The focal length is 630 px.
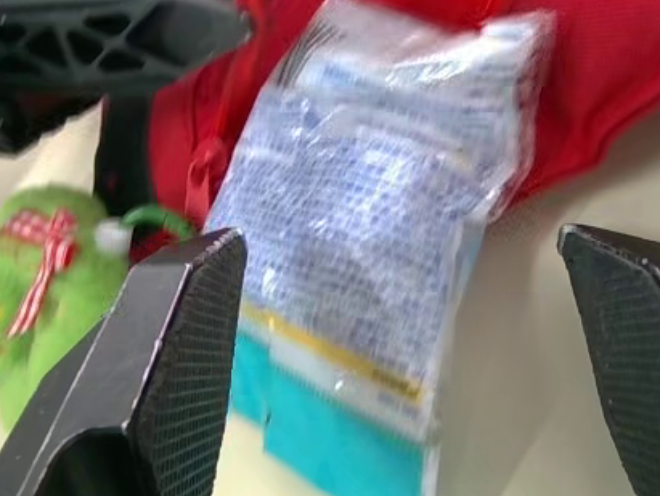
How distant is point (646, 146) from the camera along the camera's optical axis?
0.325 ft

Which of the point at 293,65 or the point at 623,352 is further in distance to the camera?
the point at 293,65

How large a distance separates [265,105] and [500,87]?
0.164 ft

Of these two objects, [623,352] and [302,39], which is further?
[302,39]

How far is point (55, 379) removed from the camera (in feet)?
0.211

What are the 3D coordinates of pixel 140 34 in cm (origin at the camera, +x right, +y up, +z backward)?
(-4.0, 4.5, -13.0)

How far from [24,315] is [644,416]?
0.468ft

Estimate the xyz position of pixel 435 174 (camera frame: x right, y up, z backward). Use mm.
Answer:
(17, 12, -102)

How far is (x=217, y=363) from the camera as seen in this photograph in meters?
0.088

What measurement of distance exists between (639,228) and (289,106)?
6.7cm

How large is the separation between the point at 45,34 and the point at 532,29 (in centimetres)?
10.2

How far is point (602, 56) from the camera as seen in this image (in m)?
0.102

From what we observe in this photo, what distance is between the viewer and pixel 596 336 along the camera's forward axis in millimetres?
92

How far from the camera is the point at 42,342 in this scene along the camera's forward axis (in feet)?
0.514

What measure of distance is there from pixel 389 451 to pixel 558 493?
2.7 centimetres

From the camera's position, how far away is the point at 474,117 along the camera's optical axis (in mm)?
101

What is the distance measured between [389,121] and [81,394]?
0.068 meters

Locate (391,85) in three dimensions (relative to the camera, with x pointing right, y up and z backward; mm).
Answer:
(11, 28, -109)

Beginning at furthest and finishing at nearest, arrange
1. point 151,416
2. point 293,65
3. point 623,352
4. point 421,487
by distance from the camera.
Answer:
1. point 293,65
2. point 421,487
3. point 623,352
4. point 151,416

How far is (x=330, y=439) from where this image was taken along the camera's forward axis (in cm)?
11.3

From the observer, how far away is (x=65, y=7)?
130 millimetres

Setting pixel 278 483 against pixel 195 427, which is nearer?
pixel 195 427

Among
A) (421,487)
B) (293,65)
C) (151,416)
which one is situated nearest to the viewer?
(151,416)
